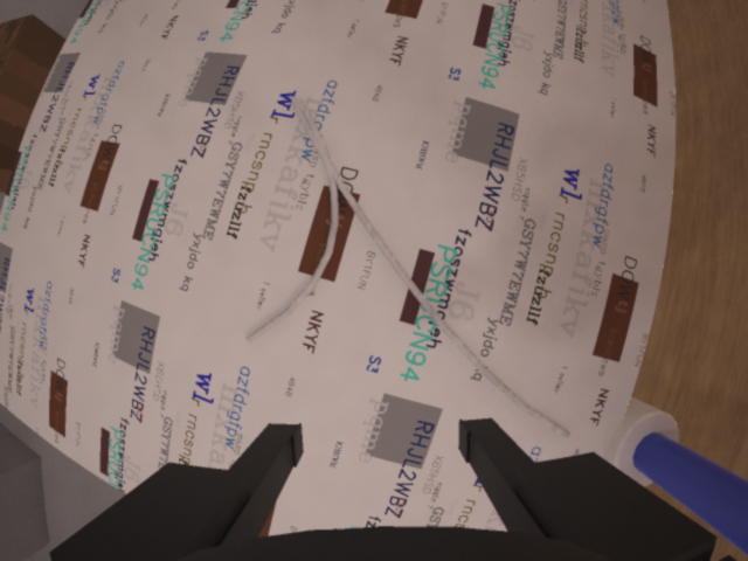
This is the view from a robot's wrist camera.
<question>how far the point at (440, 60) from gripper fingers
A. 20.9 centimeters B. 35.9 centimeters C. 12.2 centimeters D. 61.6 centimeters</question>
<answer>B</answer>
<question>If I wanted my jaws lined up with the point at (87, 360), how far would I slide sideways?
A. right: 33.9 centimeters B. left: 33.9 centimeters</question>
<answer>B</answer>
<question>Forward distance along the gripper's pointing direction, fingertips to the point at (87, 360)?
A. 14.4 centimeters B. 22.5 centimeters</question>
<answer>B</answer>
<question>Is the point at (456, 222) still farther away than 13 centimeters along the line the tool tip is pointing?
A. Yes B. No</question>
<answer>A</answer>
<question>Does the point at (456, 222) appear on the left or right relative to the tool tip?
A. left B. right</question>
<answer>B</answer>
